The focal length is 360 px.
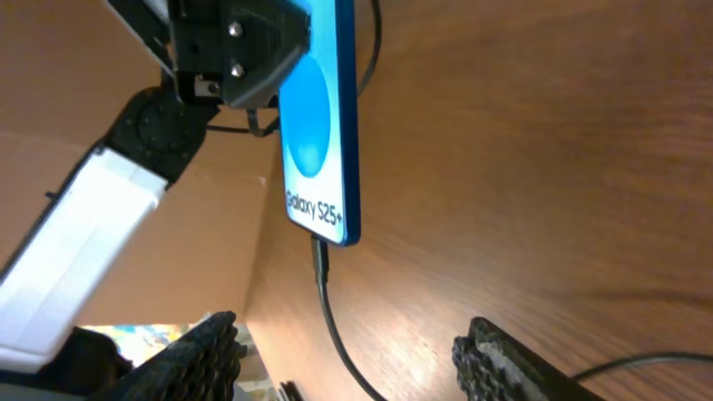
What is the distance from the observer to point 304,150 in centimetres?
17.2

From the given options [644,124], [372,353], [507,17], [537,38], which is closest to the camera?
[644,124]

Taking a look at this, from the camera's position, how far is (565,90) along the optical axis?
0.972 ft

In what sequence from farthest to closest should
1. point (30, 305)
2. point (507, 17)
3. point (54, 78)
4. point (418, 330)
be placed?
1. point (54, 78)
2. point (418, 330)
3. point (507, 17)
4. point (30, 305)

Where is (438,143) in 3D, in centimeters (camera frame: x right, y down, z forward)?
(9.9, -6.5, 41.9)

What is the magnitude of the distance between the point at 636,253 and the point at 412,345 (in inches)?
9.65

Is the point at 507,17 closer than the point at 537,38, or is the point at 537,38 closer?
the point at 537,38

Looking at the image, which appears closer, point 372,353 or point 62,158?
point 372,353

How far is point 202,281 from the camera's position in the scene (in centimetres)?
91.7

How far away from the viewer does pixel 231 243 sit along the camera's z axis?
0.925m

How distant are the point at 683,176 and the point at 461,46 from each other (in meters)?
0.257

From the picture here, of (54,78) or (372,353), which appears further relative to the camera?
(54,78)

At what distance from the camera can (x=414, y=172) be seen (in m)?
0.448

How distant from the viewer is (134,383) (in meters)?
0.058

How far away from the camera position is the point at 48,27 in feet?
2.162

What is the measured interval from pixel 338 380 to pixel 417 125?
38.2 centimetres

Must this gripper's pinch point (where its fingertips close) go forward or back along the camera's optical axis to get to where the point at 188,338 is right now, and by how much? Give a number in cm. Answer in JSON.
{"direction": "back", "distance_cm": 1.9}

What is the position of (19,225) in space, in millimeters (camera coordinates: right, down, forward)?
(-655, 51, 703)

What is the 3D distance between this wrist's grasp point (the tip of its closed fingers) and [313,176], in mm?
87

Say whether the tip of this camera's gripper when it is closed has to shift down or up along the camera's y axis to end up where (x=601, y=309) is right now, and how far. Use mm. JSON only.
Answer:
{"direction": "down", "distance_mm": 42}

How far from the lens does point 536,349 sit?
28.8 cm

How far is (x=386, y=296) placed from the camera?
462 millimetres

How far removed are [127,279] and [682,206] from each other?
979mm

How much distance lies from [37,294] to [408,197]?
0.364 metres

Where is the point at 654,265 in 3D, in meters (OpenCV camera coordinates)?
(0.193, 0.043, 0.230)

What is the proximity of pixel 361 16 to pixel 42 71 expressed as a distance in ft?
1.965

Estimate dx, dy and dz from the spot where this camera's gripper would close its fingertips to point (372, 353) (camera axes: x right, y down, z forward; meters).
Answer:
(0.025, 0.167, 0.376)
